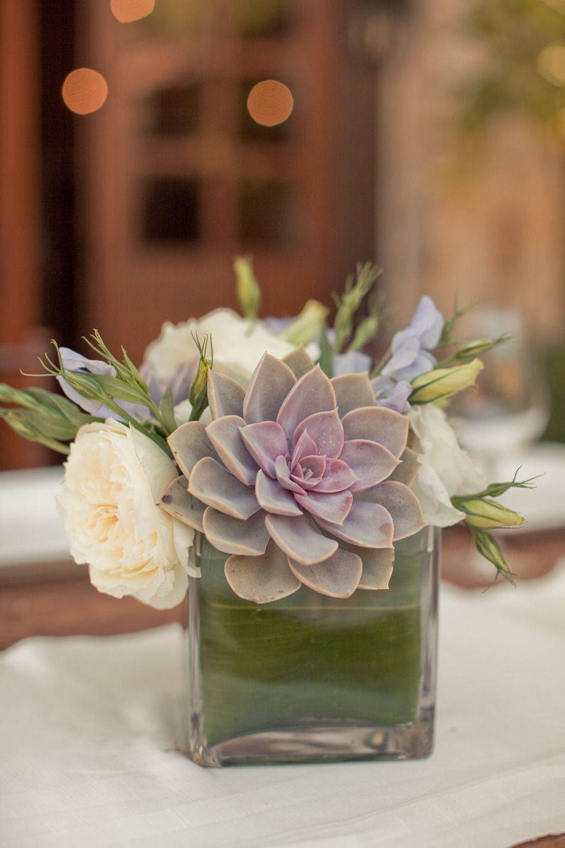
Could you tell me how far apart the succulent rosette seen at (297, 482) and the glass stemware in background seen at (501, 396) really are (centimetres)? A rough figure will do. Format: JSON
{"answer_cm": 46}
Do you think the glass stemware in background seen at (501, 396) or the lavender lisianthus flower seen at (415, 343) is closer to the camera? Format: JSON
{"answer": "lavender lisianthus flower"}
What's nearer the camera in this picture, the spot at (267, 522) or the spot at (7, 535)? Format: JSON
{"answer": "spot at (267, 522)"}
If you stretched a string from the clear glass vase seen at (313, 666) straight to the lavender lisianthus flower seen at (415, 343), how long would it be (centimetres)? A rough figure will do. Format: JSON
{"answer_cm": 17}
What's the distance to the clear glass vase seen at (313, 666) from the camera position (centimetres)? A rough figure will do. Format: JSON
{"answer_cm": 71}
